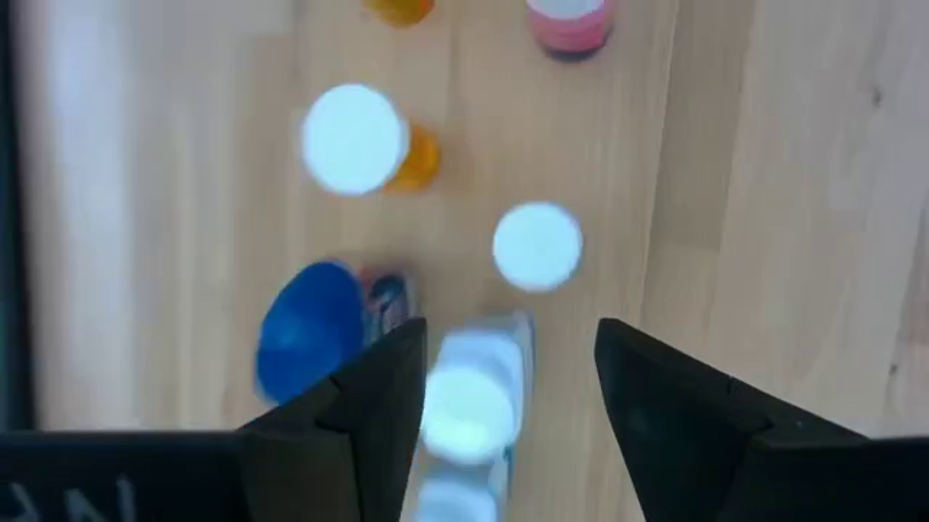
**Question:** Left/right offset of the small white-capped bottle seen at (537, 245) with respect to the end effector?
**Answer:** Right: 1.6 centimetres.

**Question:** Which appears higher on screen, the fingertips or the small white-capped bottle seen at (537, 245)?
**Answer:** The small white-capped bottle seen at (537, 245).

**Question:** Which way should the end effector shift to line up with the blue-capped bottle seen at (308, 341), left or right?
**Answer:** Left.

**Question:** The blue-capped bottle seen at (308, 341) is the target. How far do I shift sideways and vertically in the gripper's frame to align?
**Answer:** Left: 7.3 centimetres, down: 3.5 centimetres.

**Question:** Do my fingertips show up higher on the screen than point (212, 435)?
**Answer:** Yes.

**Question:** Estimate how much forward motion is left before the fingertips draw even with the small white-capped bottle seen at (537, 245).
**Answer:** ~7.5 centimetres.

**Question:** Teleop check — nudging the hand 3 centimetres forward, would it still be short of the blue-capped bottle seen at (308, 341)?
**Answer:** Yes.

